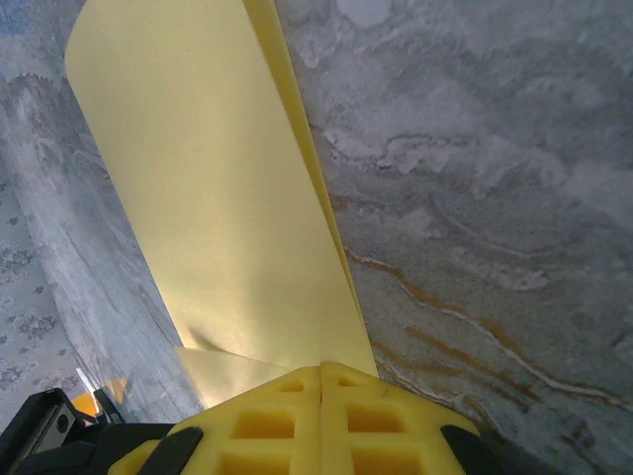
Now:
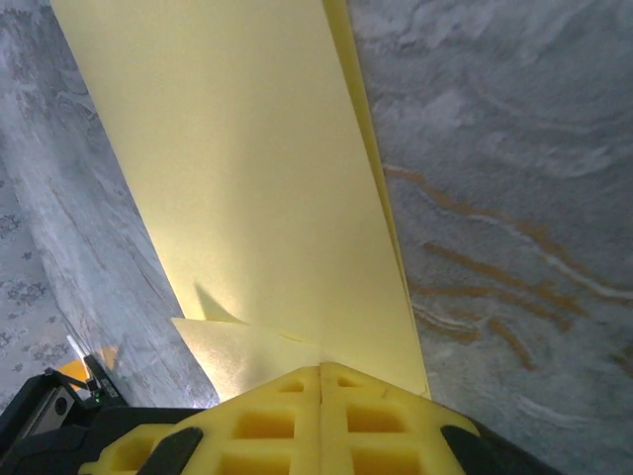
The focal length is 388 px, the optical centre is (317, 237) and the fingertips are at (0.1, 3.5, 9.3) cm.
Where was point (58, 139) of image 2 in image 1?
[74, 189]
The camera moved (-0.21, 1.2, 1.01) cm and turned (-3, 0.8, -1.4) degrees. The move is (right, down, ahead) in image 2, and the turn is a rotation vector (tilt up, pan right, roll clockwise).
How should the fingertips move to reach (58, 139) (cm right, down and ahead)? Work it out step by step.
Same point in image 1: (74, 189)
Lens distortion: small
With the camera's turn undone = (74, 189) rotated by (3, -0.8, 1.4) degrees = (66, 162)
Shift in y = 162 − 139 = 23 px
Pixels from centre = 162 − 237 = -75 px
Depth = (focal length × move down − pixels from centre × move ahead) / shift = (388 × 1.2 − (-75) × 1.01) / 23 = (465.6 − (-75.75)) / 23 = 541.35 / 23 = 23.5 cm
Right of the camera ≈ -15.9 cm
Down from the camera ≈ -6.1 cm
Offset = (right, down, depth) − fingertips = (-15.9, -6.1, 23.5) − (0.1, 3.5, 9.3) = (-16.0, -9.6, 14.2) cm
Would the fingertips close on that exact spot? no
